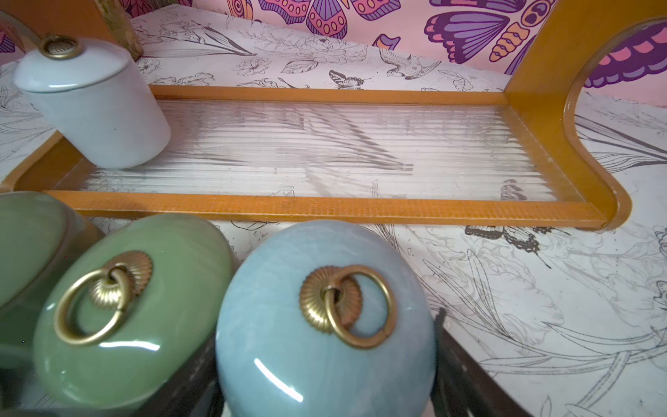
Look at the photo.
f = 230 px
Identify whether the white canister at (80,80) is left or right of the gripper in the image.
Left

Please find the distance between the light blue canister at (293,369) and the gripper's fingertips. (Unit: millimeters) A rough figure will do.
About 34 mm

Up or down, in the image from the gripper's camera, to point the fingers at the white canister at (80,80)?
Up

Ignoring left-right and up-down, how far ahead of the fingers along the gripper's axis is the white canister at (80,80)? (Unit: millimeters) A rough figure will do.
About 118 mm

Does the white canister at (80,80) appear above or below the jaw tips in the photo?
Above

